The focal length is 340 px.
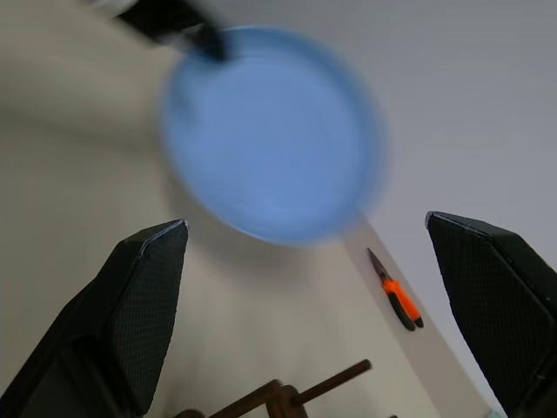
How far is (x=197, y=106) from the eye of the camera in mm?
283

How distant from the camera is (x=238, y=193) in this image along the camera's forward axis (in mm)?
279

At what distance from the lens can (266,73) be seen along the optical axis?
0.309 meters

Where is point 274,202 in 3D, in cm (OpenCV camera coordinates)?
(0.1, -0.5, 28.6)

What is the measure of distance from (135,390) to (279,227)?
0.717 ft

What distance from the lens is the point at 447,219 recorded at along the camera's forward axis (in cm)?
9.1

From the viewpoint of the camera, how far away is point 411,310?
0.552 meters

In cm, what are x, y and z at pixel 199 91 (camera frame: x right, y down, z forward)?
(-6.2, -9.7, 28.5)

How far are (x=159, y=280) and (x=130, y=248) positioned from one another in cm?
1.1

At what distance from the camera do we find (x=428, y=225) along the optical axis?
10.1 centimetres

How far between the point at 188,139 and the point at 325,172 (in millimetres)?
121

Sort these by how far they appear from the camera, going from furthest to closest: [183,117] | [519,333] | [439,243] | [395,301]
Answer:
1. [395,301]
2. [183,117]
3. [439,243]
4. [519,333]

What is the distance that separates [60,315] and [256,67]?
28.6 cm

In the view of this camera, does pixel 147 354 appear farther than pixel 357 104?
No

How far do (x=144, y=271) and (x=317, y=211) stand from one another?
0.767ft

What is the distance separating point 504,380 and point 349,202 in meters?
0.239

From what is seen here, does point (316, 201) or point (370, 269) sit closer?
point (316, 201)

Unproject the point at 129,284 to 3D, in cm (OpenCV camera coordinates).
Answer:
(-2.7, 1.4, 6.4)

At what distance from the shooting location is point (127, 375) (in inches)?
2.44

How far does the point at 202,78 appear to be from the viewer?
28.7cm

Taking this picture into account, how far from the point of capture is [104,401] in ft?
0.199

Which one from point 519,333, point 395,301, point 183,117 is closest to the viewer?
point 519,333

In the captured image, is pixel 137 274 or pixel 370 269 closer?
pixel 137 274
